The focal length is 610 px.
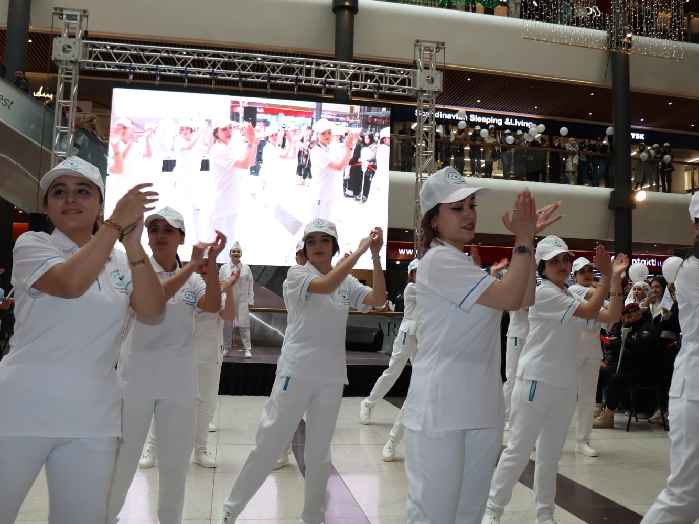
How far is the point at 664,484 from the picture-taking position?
455 centimetres

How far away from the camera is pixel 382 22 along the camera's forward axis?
1372 cm

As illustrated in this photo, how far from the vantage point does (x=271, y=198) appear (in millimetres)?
11946

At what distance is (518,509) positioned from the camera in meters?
3.94

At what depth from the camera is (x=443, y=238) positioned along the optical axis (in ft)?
8.12

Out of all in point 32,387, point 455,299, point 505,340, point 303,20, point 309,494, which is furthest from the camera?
point 303,20

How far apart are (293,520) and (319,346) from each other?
115cm

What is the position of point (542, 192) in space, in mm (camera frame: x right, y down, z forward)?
(4728, -1715, 14860)

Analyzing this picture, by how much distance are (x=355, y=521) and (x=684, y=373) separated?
6.78ft

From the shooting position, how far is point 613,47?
9012 millimetres

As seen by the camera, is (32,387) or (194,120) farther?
(194,120)

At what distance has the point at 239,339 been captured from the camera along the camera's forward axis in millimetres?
11603

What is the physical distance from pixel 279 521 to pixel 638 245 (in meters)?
15.9

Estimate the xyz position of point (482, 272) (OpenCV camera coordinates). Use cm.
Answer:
(50, 4, 226)

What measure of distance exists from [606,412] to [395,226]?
841 cm

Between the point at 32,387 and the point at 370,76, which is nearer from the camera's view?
the point at 32,387

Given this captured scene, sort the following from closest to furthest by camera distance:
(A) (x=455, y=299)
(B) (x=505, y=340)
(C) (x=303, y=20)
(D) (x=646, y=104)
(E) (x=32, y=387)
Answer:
(E) (x=32, y=387), (A) (x=455, y=299), (B) (x=505, y=340), (C) (x=303, y=20), (D) (x=646, y=104)

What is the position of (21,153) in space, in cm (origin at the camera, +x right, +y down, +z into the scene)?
(-563, -187, 1056)

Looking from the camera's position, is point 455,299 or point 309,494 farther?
point 309,494

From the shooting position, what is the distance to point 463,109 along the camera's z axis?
53.6 feet

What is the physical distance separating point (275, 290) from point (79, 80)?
8157 millimetres

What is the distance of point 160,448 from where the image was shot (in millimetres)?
2993

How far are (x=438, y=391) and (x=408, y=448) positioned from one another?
0.28 metres
